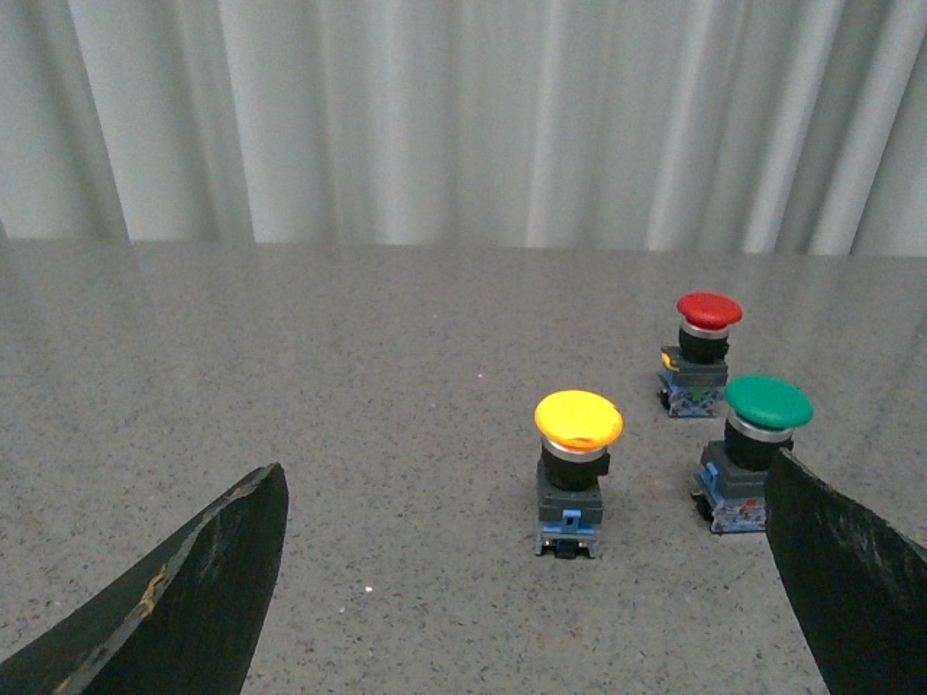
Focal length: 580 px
With the gripper as reference, the yellow button at pixel [578, 466] sits to the right.
The forward offset of the yellow button at pixel [578, 466] from the gripper's fingertips along the approach axis is 11.6 centimeters.
